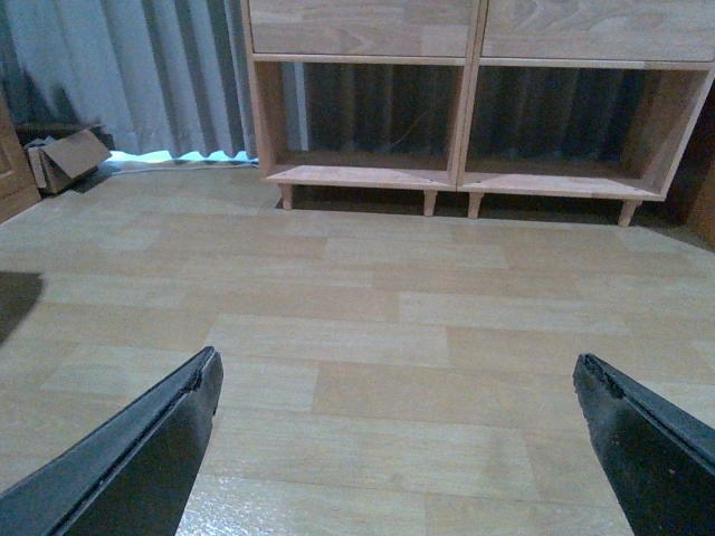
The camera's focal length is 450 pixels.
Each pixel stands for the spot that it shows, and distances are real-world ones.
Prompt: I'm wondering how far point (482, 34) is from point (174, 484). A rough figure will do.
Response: 1.26 m

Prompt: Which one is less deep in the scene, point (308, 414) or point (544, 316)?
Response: Point (308, 414)

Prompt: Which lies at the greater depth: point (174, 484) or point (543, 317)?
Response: Point (543, 317)

